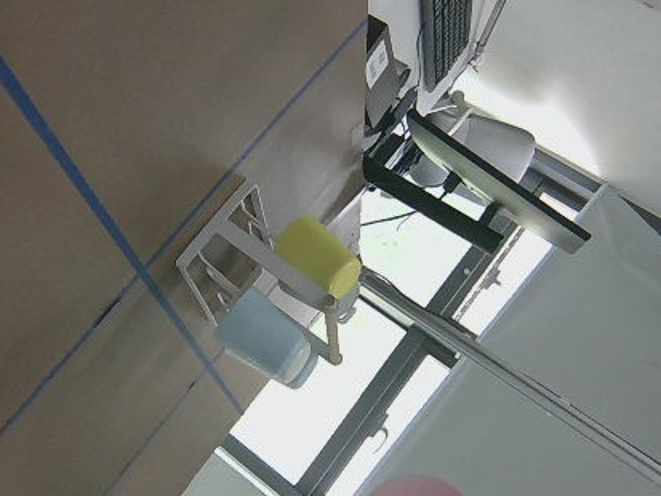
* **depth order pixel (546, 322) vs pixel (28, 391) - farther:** pixel (546, 322)
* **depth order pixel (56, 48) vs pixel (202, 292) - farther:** pixel (202, 292)
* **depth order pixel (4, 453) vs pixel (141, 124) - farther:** pixel (4, 453)
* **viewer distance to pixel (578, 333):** 297 centimetres
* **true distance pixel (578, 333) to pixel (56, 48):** 277 centimetres
